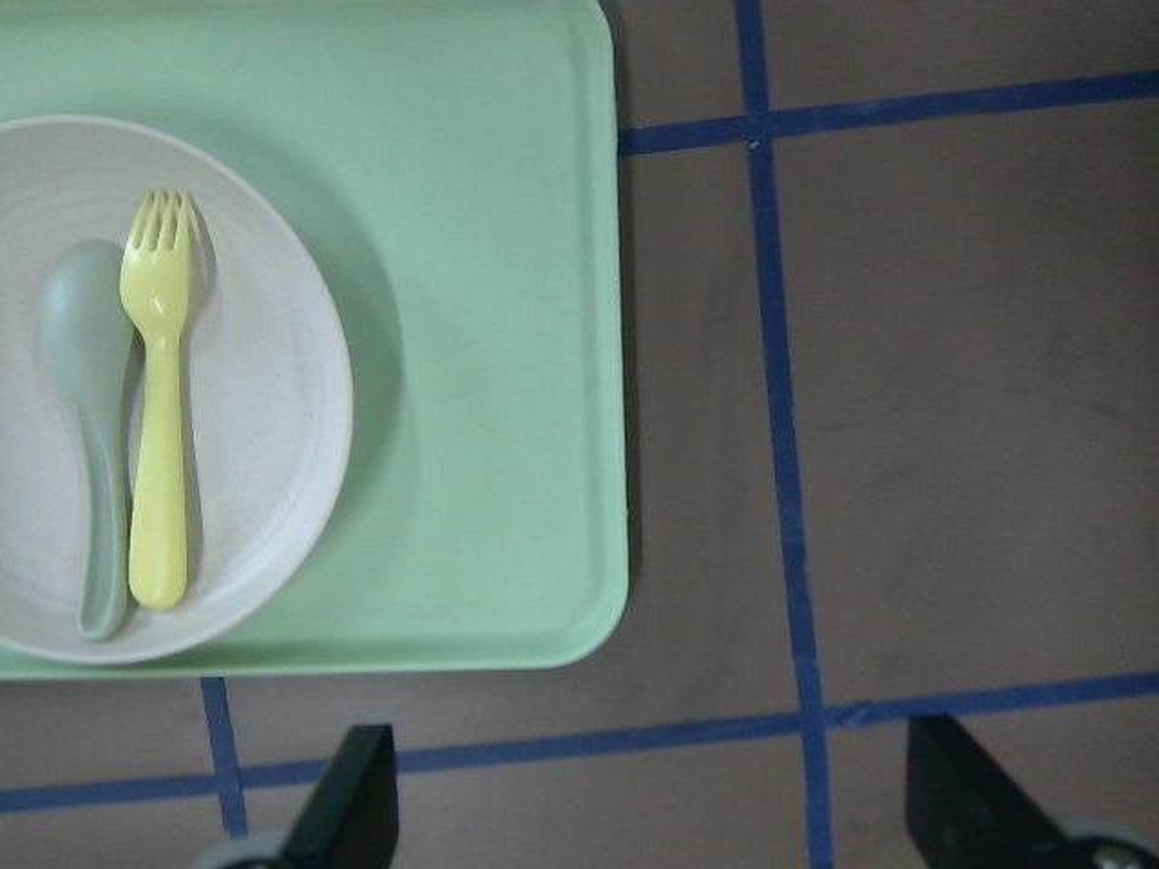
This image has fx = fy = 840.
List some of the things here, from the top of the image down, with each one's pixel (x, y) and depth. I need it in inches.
light green tray: [446, 167]; 12.6 in
yellow fork: [154, 283]; 12.3 in
pale green spoon: [87, 335]; 12.6 in
white plate: [270, 408]; 13.0 in

